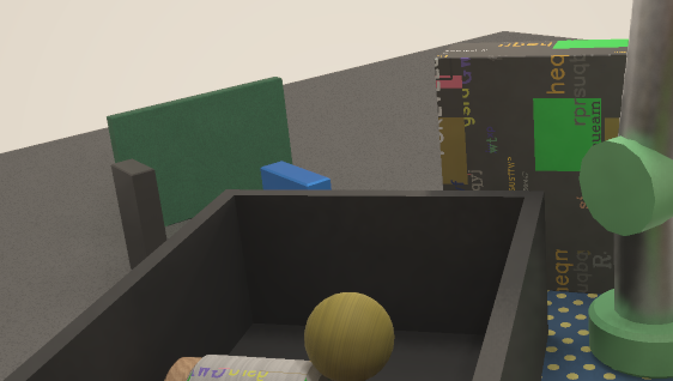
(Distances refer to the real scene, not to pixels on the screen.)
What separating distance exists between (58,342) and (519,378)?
265 millimetres

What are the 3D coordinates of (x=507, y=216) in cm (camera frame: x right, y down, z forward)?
(12.8, 1.9, 67.0)

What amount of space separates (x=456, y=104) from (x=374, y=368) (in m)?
0.28

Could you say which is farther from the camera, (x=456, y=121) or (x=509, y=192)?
(x=456, y=121)

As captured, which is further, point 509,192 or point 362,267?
point 362,267

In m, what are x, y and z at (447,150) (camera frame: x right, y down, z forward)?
(0.095, -0.034, 0.766)

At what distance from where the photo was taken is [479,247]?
0.69 meters

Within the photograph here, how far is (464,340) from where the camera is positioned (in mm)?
705

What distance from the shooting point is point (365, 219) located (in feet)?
2.31

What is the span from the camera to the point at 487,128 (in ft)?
2.45

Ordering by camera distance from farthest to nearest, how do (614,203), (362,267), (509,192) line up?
(362,267) > (509,192) > (614,203)

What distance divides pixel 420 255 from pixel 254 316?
162mm

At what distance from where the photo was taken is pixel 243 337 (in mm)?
749

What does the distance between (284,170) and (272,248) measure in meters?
1.24

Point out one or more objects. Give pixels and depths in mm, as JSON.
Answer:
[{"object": "ball", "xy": [349, 337], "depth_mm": 539}]

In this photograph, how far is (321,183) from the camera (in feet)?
6.20

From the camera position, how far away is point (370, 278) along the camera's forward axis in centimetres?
72.2

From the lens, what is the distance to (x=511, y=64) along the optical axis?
2.362ft
